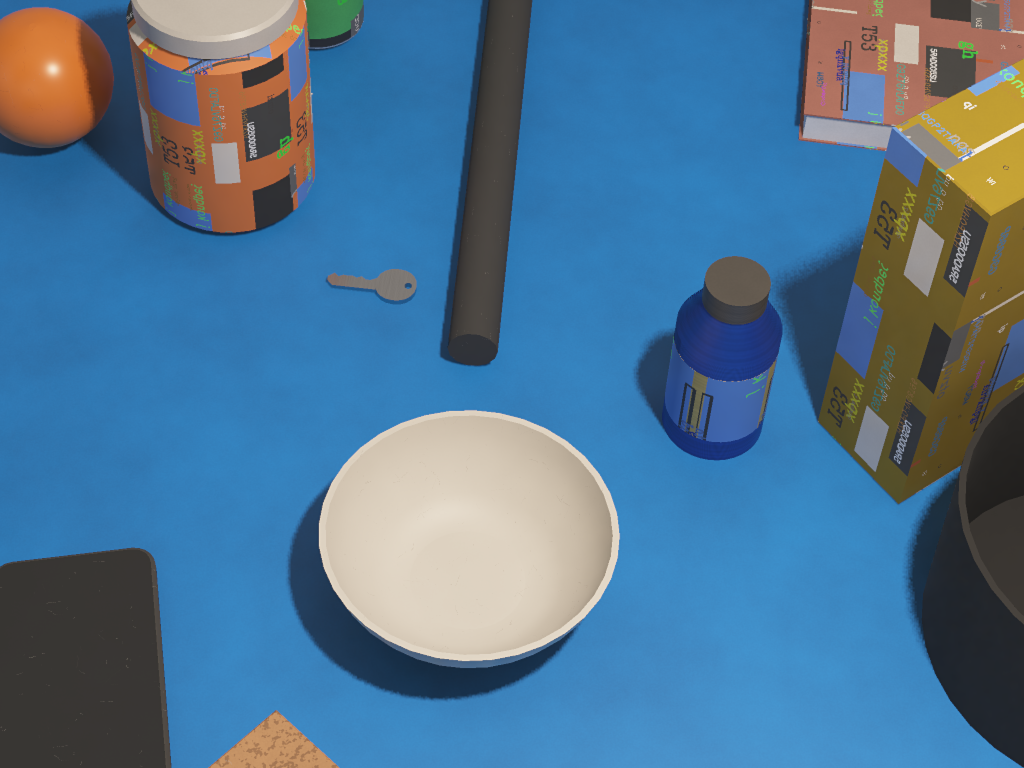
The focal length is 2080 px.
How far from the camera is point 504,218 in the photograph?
3.529 feet

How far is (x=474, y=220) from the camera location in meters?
1.07

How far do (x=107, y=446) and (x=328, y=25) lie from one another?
294mm

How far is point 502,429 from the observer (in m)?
0.97

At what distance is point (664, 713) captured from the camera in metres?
0.93

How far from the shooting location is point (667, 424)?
1015mm

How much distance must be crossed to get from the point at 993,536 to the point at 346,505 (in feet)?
1.00

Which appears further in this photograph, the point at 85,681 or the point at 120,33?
the point at 120,33

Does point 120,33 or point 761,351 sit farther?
point 120,33

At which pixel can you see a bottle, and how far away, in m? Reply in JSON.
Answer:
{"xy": [722, 362], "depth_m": 0.954}

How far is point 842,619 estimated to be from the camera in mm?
958

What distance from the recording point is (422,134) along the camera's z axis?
1.14m

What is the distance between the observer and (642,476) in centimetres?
100.4

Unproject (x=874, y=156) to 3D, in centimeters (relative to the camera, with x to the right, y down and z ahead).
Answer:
(19.9, -12.5, 114.2)

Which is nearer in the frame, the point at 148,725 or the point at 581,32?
the point at 148,725

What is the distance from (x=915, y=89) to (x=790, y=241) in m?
0.12

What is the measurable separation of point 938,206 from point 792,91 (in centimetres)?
32.1

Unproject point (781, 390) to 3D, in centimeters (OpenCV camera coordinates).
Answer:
(13.4, 0.3, 103.9)

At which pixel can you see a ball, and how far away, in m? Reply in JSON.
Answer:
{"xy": [51, 77], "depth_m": 1.070}
